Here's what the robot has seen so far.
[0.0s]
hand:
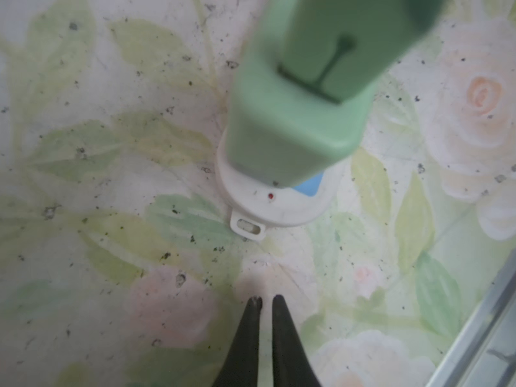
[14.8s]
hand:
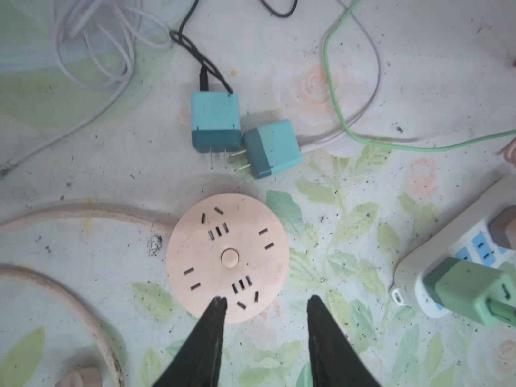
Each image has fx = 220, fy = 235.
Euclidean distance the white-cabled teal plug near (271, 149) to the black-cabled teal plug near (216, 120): 5.2 centimetres.
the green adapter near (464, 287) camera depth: 17.2 centimetres.
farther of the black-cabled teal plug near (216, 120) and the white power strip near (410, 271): The white power strip.
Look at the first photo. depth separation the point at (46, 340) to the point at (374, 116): 2.8 centimetres.
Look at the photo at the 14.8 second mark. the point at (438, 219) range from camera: 23.9 centimetres.
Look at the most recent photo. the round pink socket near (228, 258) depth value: 18.2 centimetres.
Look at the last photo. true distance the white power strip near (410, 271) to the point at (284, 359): 15.0 centimetres.
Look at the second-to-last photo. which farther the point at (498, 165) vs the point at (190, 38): The point at (498, 165).
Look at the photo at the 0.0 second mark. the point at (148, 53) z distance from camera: 10.6 centimetres.
